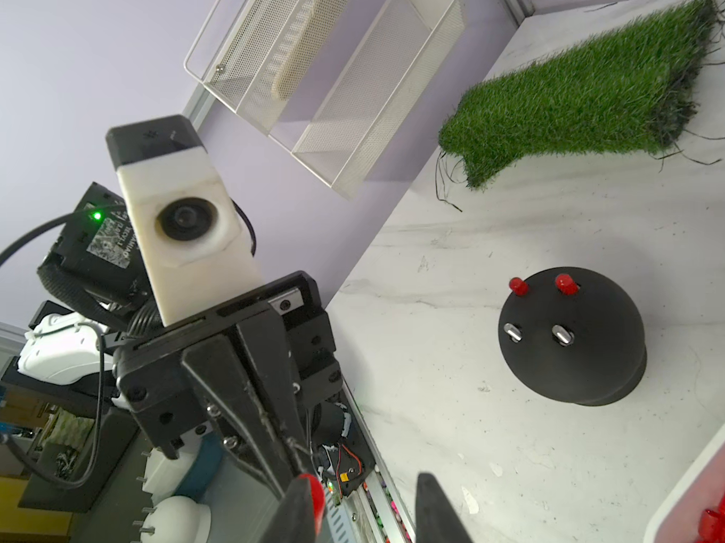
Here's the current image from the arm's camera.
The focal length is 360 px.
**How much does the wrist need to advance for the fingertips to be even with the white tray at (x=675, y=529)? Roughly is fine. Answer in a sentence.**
Along where the gripper points, the separation between its tips and the white tray at (x=675, y=529) is 4 in.

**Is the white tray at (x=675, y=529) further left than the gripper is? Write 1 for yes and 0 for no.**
0

